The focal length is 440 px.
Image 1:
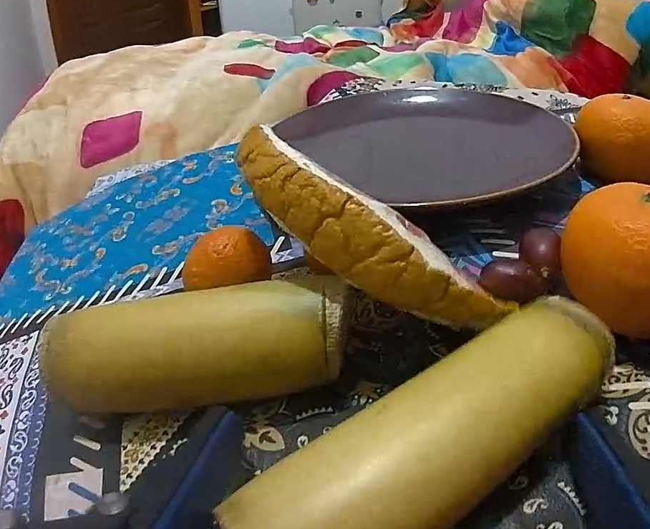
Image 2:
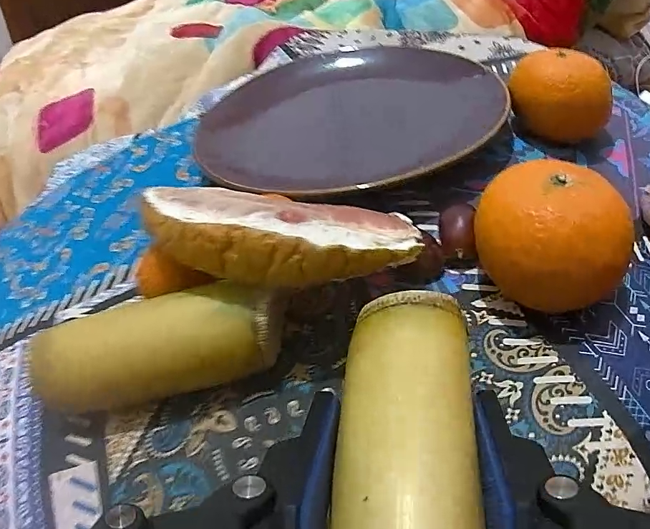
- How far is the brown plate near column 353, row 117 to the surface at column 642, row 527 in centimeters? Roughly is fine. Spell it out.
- Twenty-six centimetres
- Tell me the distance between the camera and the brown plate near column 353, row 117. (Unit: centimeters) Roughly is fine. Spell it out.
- Twenty-seven centimetres
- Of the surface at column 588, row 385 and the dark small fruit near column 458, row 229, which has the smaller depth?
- The surface at column 588, row 385
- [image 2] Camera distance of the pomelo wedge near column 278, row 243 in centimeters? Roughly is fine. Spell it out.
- Thirteen centimetres
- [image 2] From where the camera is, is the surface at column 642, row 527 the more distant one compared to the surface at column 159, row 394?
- Nope
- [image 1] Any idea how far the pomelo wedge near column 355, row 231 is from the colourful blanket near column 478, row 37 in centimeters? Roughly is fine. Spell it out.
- Eighty-six centimetres
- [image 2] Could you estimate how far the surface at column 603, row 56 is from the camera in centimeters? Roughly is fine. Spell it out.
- Fifty-nine centimetres
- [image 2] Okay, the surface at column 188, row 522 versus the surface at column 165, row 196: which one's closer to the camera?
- The surface at column 188, row 522
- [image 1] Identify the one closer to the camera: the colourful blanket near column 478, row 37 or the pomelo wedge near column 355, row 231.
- The pomelo wedge
